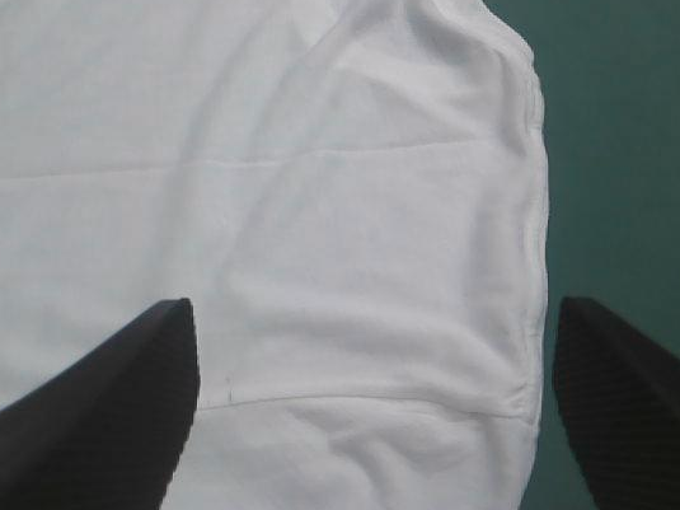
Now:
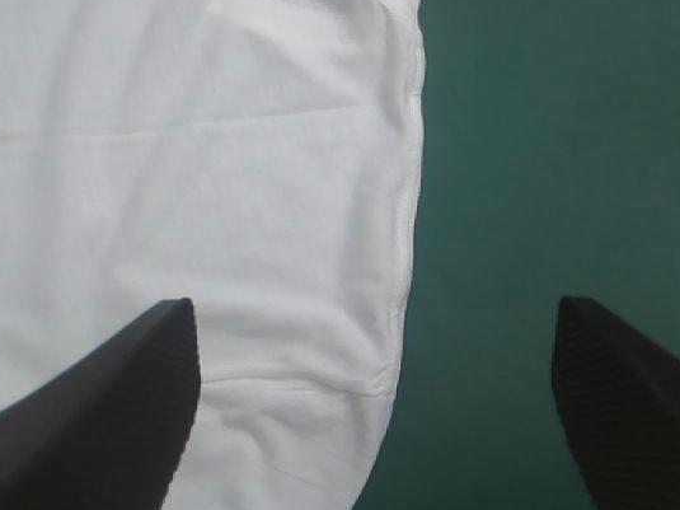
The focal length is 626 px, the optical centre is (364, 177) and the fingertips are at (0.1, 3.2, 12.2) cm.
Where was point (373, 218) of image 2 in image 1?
[498, 233]
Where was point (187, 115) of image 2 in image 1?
[311, 146]
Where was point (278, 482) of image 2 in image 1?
out of view
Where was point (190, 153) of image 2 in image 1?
[311, 178]
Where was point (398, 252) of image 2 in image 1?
[529, 267]
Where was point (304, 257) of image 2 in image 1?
[424, 273]
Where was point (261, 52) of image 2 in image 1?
[382, 97]
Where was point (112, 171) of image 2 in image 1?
[237, 191]
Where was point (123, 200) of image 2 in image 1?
[245, 216]
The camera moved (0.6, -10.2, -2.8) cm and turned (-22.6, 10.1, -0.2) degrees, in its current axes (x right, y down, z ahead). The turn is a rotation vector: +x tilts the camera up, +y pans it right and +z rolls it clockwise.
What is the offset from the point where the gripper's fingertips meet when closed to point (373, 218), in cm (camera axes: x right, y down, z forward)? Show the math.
Match in image 1: (498, 233)
Lens distortion: small
Corrected for the turn = (498, 233) rotated by (22.6, -10.1, 0.2) degrees = (388, -19)
Disparity in y = -19 − 218 = -237 px
Pixels from centre = -19 − 177 = -196 px
Depth = (focal length × move down − pixels from centre × move ahead) / disparity = (626 × (-10.2) − (-196) × (-2.8)) / (-237) = (-6385.2 − 548.8) / (-237) = -6934 / (-237) = 29.3 cm
Right of the camera = (x − centre x) × depth / focal length = (373 − 364) × 29.3 / 626 = 0.4 cm
Down from the camera = (y − centre y) × depth / focal length = (218 − 177) × 29.3 / 626 = 1.9 cm
Offset = (right, down, depth) − fingertips = (0.4, 1.9, 29.3) − (0.1, 3.2, 12.2) = (0.3, -1.3, 17.1) cm
Between the fingers? no
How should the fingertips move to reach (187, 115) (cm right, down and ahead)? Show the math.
Match in image 1: (311, 146)
Lens distortion: small
Corrected for the turn = (311, 146) rotated by (22.6, -10.1, 0.2) degrees = (184, -128)
Disparity in y = -128 − 115 = -243 px
Pixels from centre = -128 − 177 = -305 px
Depth = (focal length × move down − pixels from centre × move ahead) / disparity = (626 × (-10.2) − (-305) × (-2.8)) / (-243) = (-6385.2 − 854) / (-243) = -7239.2 / (-243) = 29.8 cm
Right of the camera = (x − centre x) × depth / focal length = (187 − 364) × 29.8 / 626 = -8.4 cm
Down from the camera = (y − centre y) × depth / focal length = (115 − 177) × 29.8 / 626 = -3.0 cm
Offset = (right, down, depth) − fingertips = (-8.4, -3.0, 29.8) − (0.1, 3.2, 12.2) = (-8.5, -6.2, 17.6) cm
Between the fingers? no
